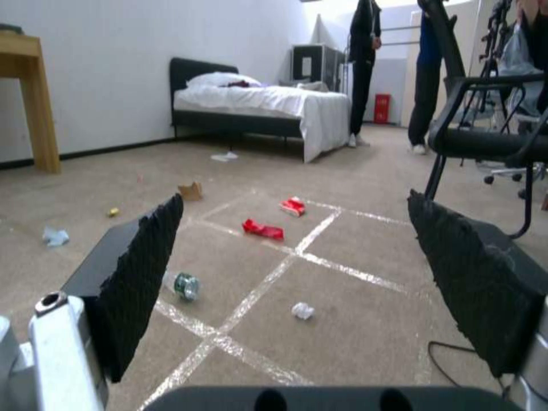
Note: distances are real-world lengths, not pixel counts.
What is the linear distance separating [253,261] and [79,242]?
0.83 metres

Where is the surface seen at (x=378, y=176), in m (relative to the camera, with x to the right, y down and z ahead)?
(0.927, -0.187, 2.485)

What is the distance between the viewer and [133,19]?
10.377 feet

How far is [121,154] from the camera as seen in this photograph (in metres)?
2.99

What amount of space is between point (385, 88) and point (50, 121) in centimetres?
634.5

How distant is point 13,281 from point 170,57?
311.7cm

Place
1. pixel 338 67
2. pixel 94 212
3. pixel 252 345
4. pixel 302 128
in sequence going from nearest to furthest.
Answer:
pixel 252 345, pixel 94 212, pixel 302 128, pixel 338 67

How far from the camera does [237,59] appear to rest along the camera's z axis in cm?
475.6

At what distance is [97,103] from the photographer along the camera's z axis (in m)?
2.91

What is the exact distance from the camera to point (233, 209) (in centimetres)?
168.3

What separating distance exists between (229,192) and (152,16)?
2.45m

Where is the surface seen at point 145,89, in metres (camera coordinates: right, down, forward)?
(-1.580, -1.042, 3.374)

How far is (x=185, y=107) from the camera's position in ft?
11.84

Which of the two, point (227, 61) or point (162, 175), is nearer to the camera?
point (162, 175)

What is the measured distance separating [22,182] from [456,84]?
108.03 inches

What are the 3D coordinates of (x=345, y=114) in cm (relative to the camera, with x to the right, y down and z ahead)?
(91.7, -88.0, 364.3)

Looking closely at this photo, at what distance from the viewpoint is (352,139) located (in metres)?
3.88

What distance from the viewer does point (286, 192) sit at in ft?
6.53

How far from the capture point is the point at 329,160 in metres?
3.01

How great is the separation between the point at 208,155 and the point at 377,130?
11.866ft

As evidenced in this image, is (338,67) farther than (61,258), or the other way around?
(338,67)

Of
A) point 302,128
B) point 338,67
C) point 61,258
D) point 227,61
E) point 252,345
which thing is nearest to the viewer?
point 252,345

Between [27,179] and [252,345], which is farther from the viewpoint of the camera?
[27,179]
